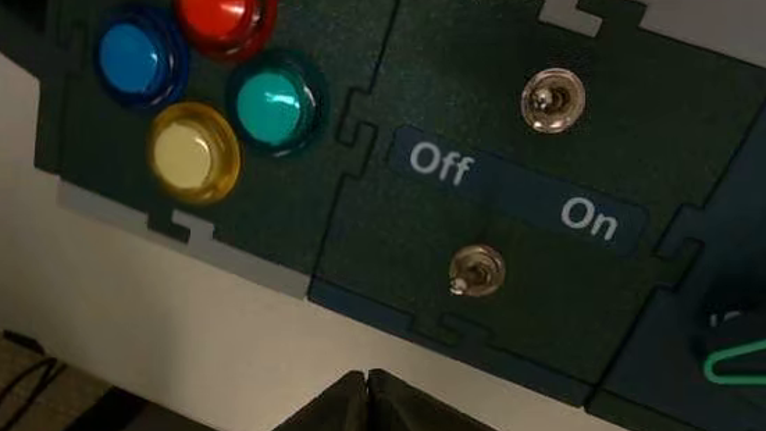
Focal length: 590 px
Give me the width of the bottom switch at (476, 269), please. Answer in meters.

About 0.017m, judging by the image.

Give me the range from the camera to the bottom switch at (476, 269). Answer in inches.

It's about 7.2in away.

